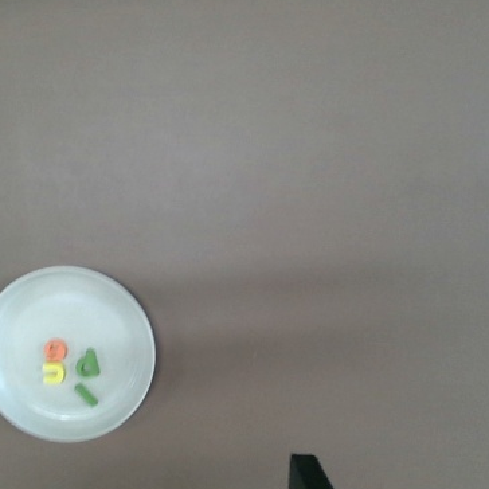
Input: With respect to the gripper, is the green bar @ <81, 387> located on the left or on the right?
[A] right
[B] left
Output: B
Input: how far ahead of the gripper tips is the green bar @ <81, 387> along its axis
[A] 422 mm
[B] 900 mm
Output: A
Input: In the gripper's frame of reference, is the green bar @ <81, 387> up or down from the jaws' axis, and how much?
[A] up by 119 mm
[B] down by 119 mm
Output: B
